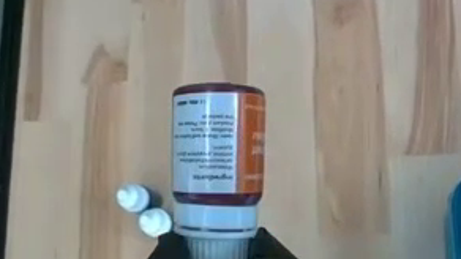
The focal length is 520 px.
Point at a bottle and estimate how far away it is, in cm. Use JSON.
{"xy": [217, 108], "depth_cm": 9.7}
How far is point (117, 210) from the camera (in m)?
0.37
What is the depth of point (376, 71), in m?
0.33
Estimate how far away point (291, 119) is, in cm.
34.0
